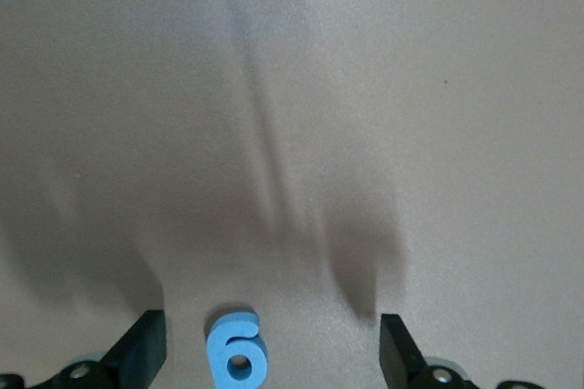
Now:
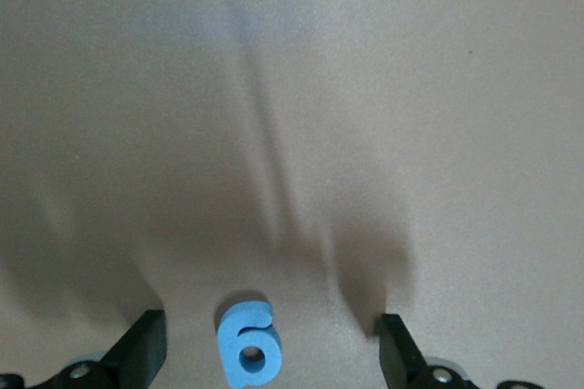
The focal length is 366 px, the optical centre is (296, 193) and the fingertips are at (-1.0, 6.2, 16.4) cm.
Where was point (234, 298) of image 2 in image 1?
[223, 309]
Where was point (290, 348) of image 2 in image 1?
[276, 357]
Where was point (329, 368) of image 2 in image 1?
[313, 376]
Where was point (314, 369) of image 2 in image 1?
[298, 377]
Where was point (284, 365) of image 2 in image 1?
[270, 374]
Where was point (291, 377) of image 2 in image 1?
[277, 384]
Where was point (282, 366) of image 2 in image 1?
[267, 375]
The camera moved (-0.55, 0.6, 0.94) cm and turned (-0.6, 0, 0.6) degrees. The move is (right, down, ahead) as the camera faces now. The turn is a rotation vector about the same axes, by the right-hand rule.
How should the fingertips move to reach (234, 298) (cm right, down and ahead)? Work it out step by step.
In image 1: (223, 309)
Lens distortion: small, but the point shifts too little to triangulate reliably
Depth ≈ 14.5 cm
Right of the camera = (x - centre x) · depth / focal length = (234 - 296) · 14.5 / 366 = -2.5 cm
Down from the camera = (y - centre y) · depth / focal length = (298 - 193) · 14.5 / 366 = 4.2 cm
From the fingertips = (right, down, depth) - fingertips = (-2.5, 4.2, 14.5) - (-1.0, 6.2, 16.4) = (-1.5, -2.0, -1.9) cm
Between the fingers? no
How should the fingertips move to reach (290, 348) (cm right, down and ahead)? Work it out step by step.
In image 1: (276, 357)
Lens distortion: small
Corrected for the turn = (276, 357) rotated by (0.6, 0, -0.6) degrees = (278, 353)
Parallax in x = 278 - 290 = -12 px
Pixels from centre = 278 - 296 = -18 px
Depth = (focal length · move right - pixels from centre · move ahead) / parallax = (366 · (-0.55) - (-18) · 0.94) / (-12) = (-201.3 - (-16.92)) / (-12) = -184.38 / (-12) = 15.4 cm
Right of the camera = (x - centre x) · depth / focal length = (290 - 296) · 15.4 / 366 = -0.3 cm
Down from the camera = (y - centre y) · depth / focal length = (348 - 193) · 15.4 / 366 = 6.5 cm
From the fingertips = (right, down, depth) - fingertips = (-0.3, 6.5, 15.4) - (-1.0, 6.2, 16.4) = (0.7, 0.3, -1.0) cm
Between the fingers? yes
